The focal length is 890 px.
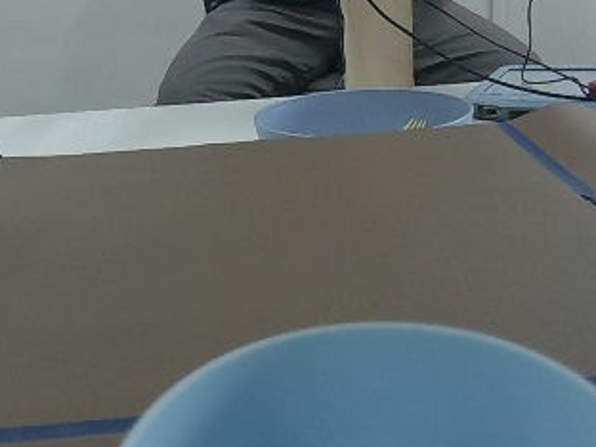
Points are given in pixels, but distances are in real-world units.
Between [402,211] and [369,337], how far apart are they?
0.331 meters

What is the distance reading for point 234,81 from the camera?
1.453 meters

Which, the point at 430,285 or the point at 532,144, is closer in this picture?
the point at 430,285

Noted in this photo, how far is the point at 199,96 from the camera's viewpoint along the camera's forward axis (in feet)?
4.618

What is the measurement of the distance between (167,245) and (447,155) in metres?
0.230

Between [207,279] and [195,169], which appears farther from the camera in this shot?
[195,169]

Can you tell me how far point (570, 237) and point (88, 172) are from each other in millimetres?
345

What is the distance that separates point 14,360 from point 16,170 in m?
0.313

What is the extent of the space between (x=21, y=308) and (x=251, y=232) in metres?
0.134

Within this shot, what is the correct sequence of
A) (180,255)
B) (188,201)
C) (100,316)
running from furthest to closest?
(188,201), (180,255), (100,316)

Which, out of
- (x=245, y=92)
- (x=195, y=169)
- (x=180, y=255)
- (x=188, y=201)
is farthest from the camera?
(x=245, y=92)

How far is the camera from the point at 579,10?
2.573m

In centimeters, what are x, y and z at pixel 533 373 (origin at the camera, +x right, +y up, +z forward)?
(4.9, -3.1, 18.2)

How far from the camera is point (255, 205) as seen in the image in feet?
1.804

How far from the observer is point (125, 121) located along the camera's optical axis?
1287 mm

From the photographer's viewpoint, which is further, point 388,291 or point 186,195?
point 186,195

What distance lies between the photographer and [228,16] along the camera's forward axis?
1560mm

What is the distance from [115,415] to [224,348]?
0.059 meters

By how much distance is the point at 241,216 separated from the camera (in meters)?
0.528

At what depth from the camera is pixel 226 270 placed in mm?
453

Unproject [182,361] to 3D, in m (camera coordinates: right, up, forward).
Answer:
(-0.047, -0.056, 0.363)

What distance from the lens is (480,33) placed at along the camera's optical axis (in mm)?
1513

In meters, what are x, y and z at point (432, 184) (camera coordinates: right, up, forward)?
(0.086, 0.025, 0.564)
